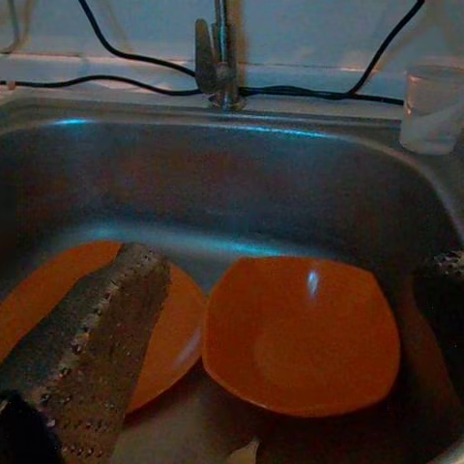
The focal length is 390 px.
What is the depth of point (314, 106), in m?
0.46
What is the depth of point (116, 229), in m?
0.50
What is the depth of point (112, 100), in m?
0.48
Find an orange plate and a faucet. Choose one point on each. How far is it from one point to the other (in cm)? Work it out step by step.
Orange plate: at (301, 335), depth ≈ 39.4 cm
Faucet: at (216, 55), depth ≈ 40.2 cm
Difference in the image plane ≈ 30.1 cm
Depth difference = 40.2 - 39.4 = 0.8 cm
Straight-line distance = √(difference in the image plane² + depth difference²) = √(30.1² + 0.8²) = 30.1 cm
